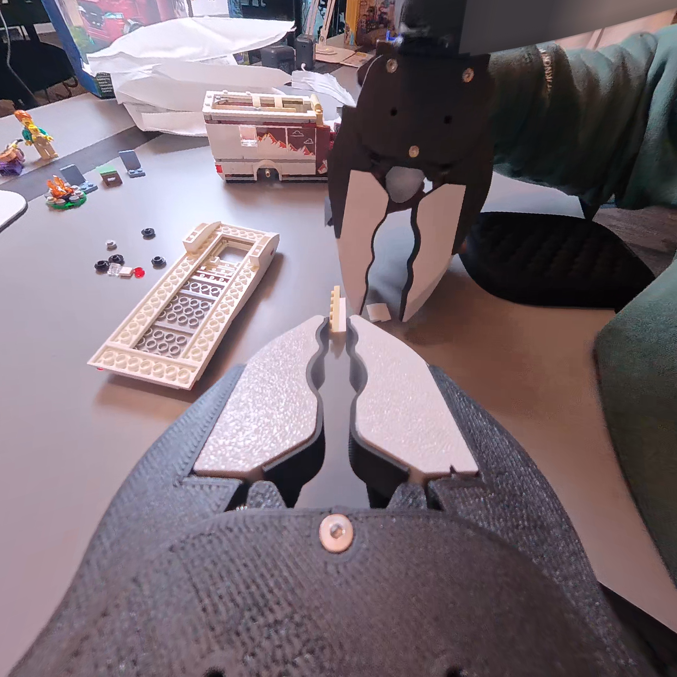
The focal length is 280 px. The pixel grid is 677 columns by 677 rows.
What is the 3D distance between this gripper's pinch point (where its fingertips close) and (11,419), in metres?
0.194

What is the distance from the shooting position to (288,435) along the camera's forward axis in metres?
0.071

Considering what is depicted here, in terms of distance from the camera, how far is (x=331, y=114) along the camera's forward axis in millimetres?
492

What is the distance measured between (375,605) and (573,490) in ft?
0.619

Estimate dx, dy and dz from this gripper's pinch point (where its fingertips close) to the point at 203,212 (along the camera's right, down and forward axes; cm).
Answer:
(-14.0, -12.2, 15.1)

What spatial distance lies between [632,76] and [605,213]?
6.59 inches

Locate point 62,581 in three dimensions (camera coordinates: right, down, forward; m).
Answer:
(-0.121, 0.106, 0.124)

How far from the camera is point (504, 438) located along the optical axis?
2.81 inches

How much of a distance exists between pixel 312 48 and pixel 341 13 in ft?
10.448

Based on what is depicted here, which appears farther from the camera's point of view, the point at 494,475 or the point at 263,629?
the point at 494,475

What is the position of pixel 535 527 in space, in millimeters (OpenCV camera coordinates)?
(38, 36, 54)

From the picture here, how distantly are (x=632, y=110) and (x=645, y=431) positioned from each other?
9.70 inches

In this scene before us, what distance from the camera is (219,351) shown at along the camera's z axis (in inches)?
7.87

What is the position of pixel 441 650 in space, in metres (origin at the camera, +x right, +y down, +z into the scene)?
(0.014, 0.042, 0.038)

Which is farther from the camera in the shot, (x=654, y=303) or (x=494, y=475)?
(x=654, y=303)

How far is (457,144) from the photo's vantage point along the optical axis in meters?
0.160

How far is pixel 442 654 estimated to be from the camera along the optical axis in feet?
0.124

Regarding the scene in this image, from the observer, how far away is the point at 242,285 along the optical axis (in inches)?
8.60

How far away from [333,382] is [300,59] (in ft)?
3.189

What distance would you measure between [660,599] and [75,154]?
619mm

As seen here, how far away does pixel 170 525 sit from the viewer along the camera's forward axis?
54 mm

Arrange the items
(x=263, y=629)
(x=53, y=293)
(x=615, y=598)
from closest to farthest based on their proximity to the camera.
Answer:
(x=263, y=629), (x=615, y=598), (x=53, y=293)

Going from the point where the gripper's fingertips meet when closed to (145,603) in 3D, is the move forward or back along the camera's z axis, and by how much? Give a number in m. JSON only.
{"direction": "back", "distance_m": 0.103}

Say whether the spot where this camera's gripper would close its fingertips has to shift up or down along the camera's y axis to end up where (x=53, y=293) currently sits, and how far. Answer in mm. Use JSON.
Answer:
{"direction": "up", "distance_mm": 25}

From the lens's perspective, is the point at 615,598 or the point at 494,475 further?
the point at 615,598

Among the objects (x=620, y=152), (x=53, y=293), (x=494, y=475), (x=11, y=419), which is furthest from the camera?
(x=620, y=152)

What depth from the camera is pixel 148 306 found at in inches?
7.85
